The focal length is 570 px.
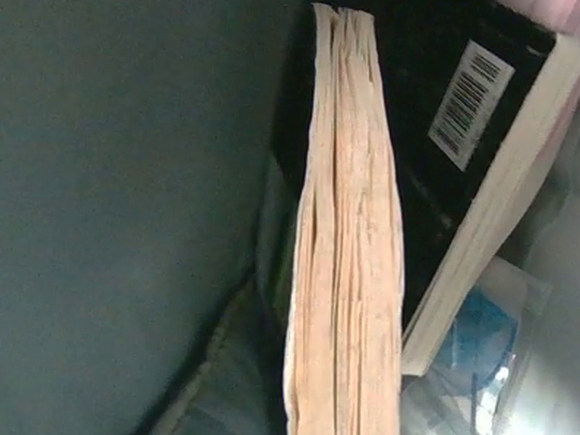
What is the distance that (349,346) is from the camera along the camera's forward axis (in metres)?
0.065

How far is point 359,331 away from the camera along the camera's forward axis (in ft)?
0.216

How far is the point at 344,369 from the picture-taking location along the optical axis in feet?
0.209

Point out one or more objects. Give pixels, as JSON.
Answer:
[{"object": "barcode", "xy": [454, 116]}, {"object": "white-and-blue plastic packet", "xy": [484, 350]}]

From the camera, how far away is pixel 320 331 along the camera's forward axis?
0.066 metres
